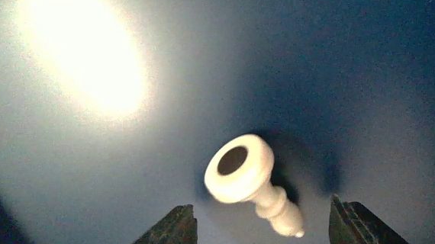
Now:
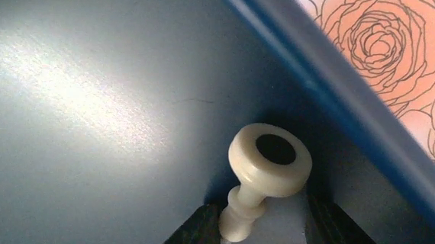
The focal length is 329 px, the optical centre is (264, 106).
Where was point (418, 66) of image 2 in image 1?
out of view
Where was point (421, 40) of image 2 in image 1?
out of view
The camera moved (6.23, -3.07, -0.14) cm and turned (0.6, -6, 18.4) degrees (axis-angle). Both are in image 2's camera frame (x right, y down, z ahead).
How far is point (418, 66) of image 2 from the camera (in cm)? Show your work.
In image 1: out of view, so can't triangulate
Depth by eye ≈ 8.3 cm
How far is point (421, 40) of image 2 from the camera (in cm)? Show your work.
In image 1: out of view, so can't triangulate
Depth by eye ≈ 8.1 cm
